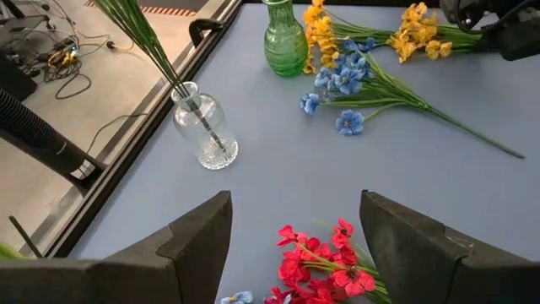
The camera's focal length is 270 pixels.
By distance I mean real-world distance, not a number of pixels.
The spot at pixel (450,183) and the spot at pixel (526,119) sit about 15 cm from each other.
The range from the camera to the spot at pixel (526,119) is 36 cm.
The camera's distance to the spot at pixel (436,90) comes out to 42 cm.
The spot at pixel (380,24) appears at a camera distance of 53 cm.
